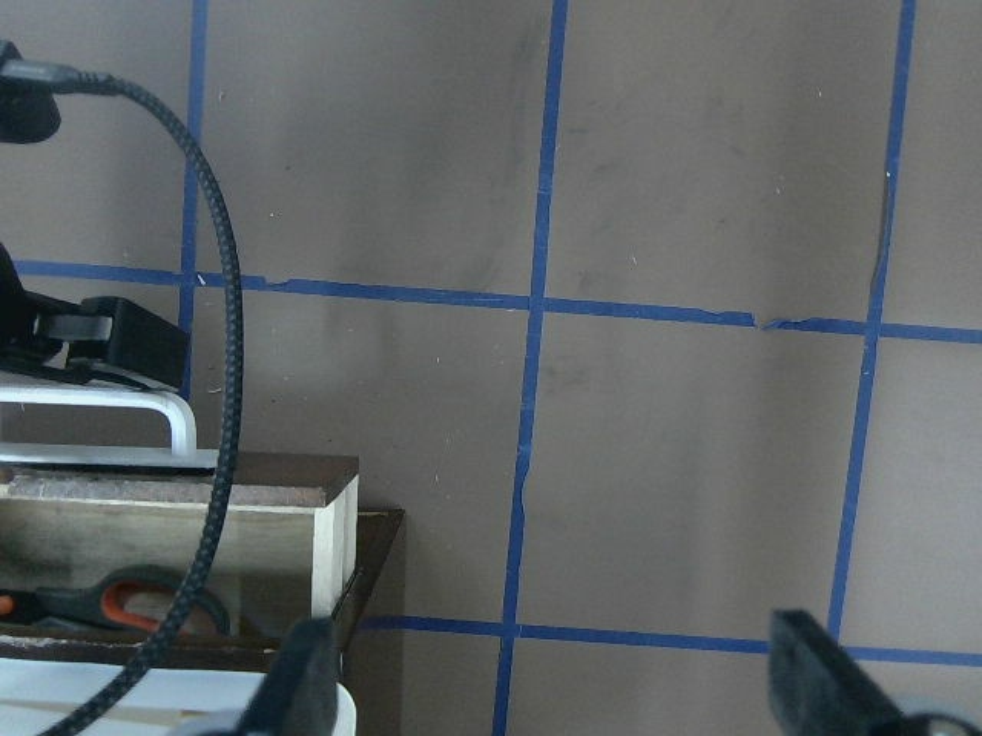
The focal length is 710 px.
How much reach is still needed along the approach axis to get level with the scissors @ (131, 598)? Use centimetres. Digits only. 21.5
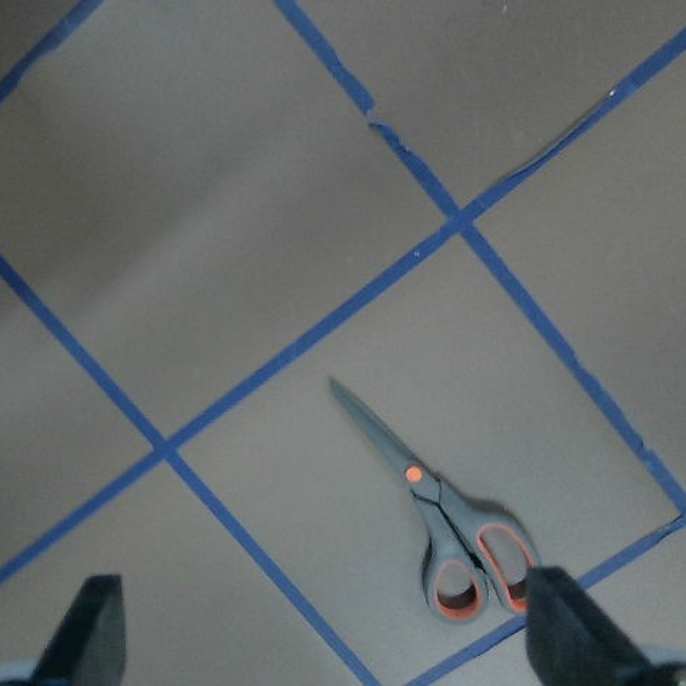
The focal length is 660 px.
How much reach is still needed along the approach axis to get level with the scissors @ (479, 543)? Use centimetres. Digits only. 23.8
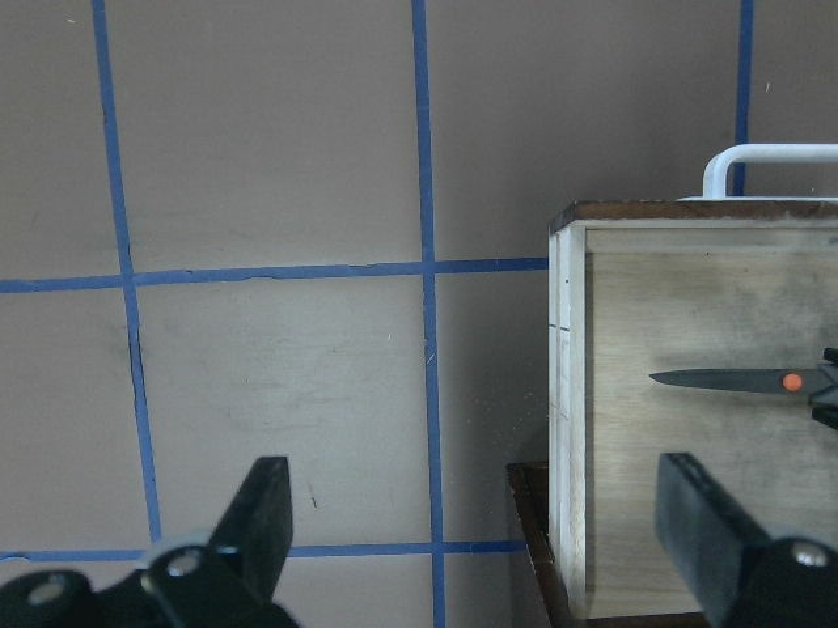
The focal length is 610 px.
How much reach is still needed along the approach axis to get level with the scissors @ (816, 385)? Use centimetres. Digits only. 20.1
